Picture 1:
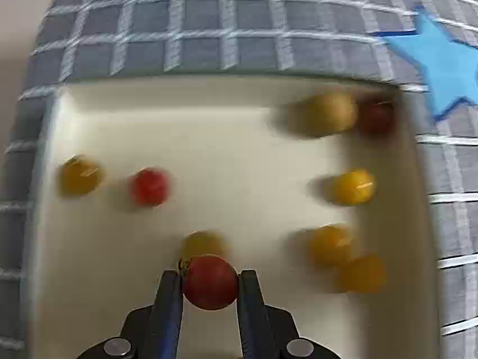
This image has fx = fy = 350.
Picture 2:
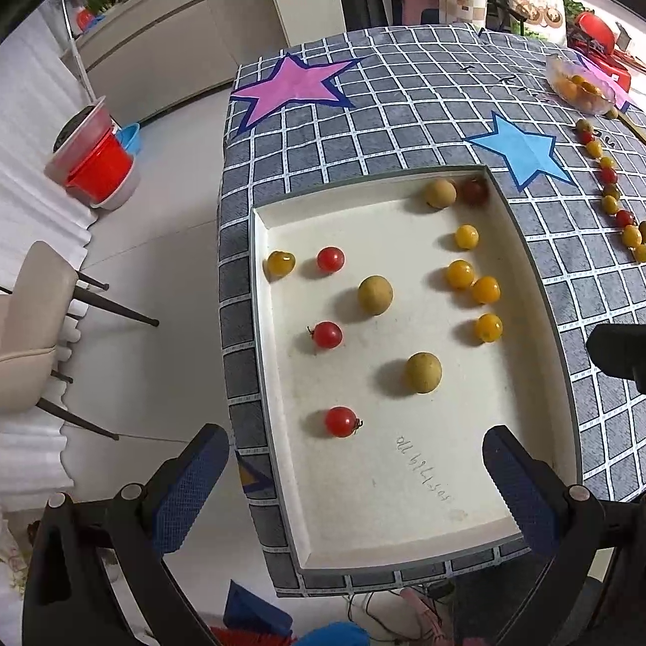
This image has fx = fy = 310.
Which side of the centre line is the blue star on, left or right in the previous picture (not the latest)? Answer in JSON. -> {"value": "right"}
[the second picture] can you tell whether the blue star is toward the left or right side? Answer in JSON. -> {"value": "right"}
